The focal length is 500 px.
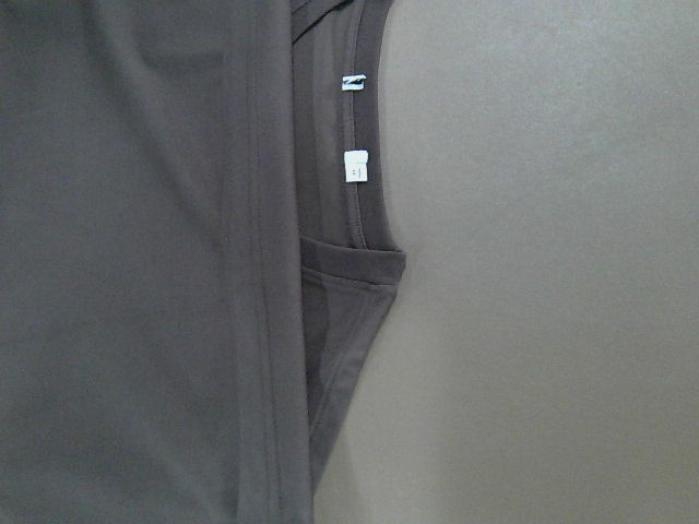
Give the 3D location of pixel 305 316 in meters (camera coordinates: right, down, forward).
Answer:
(-0.025, 0.031, 0.282)

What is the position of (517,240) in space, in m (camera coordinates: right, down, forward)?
(0.085, -0.010, 0.259)

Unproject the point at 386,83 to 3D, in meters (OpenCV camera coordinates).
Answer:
(0.021, -0.105, 0.300)

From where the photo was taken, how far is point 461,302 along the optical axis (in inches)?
10.24

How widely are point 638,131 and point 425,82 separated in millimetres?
115

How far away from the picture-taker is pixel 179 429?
287 millimetres

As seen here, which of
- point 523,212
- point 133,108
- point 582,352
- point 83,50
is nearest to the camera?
point 582,352

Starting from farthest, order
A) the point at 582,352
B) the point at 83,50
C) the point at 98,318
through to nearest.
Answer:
1. the point at 83,50
2. the point at 98,318
3. the point at 582,352

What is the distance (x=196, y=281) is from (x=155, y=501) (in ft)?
0.41

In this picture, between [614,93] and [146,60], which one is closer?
[614,93]

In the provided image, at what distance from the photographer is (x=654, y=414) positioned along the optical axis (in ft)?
0.74

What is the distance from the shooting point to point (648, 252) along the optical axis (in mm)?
241

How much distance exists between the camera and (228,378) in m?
0.29

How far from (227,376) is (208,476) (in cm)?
5.4

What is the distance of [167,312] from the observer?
0.31m

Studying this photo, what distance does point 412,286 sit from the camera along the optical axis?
10.59 inches

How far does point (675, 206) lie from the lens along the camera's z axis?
242 mm

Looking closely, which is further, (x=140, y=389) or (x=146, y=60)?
(x=146, y=60)

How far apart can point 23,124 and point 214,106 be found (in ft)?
0.53

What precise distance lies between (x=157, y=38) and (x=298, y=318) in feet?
0.75

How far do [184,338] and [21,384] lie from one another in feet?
0.39

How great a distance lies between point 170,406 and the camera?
0.29m
